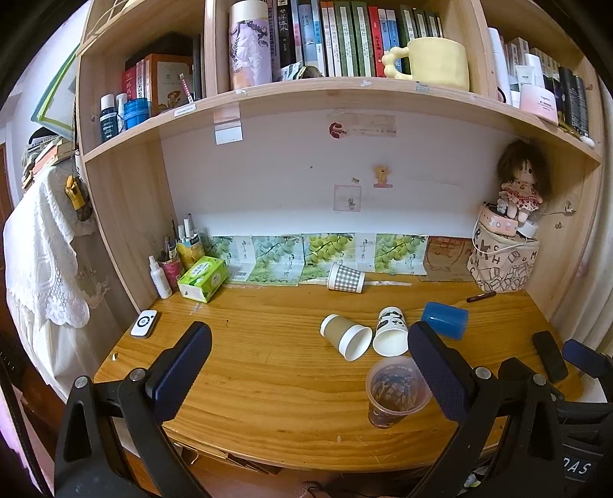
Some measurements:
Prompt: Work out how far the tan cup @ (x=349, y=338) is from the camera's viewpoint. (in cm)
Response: The camera is separated from the tan cup @ (x=349, y=338) by 37.9 cm.

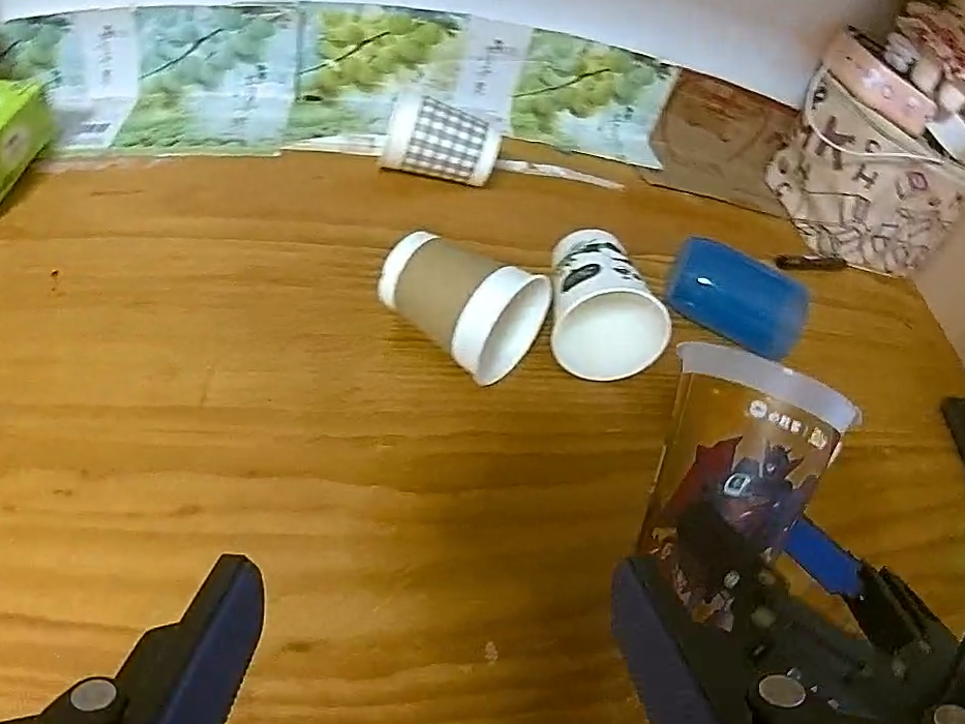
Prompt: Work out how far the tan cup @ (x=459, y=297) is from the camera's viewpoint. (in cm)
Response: The camera is separated from the tan cup @ (x=459, y=297) by 33.9 cm.

